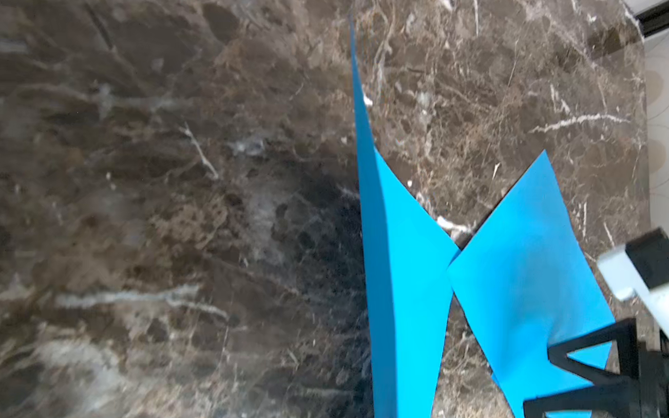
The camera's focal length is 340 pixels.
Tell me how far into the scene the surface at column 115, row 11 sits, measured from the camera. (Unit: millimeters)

Roughly 167 mm.

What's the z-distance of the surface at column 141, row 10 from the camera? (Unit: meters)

Roughly 0.172 m.

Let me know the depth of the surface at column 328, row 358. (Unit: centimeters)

Roughly 19.3 cm.

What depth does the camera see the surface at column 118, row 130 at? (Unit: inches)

Roughly 6.4 in.

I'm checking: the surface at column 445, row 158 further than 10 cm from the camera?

Yes.

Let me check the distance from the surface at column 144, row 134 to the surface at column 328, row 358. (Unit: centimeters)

Roughly 13.5 cm.

